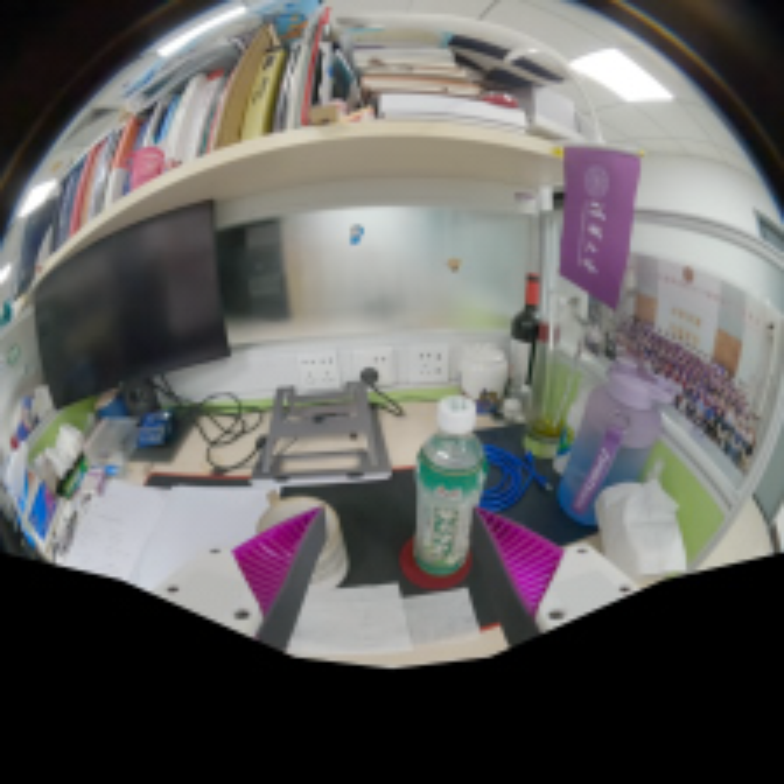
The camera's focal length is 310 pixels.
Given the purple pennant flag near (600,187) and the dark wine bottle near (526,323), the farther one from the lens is the dark wine bottle.
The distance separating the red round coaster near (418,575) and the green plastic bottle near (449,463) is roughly 18 cm.
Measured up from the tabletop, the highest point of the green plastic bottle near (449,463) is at 22 cm.
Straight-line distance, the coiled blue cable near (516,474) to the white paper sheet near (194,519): 50 cm.
